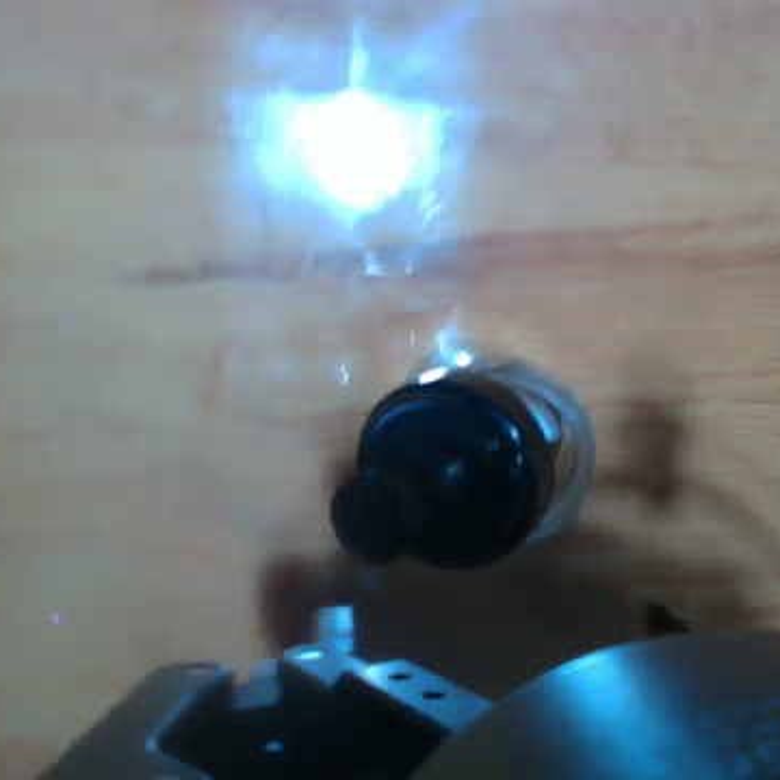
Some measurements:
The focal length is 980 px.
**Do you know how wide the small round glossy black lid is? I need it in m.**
0.056 m

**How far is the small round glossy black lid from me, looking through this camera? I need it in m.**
0.295 m

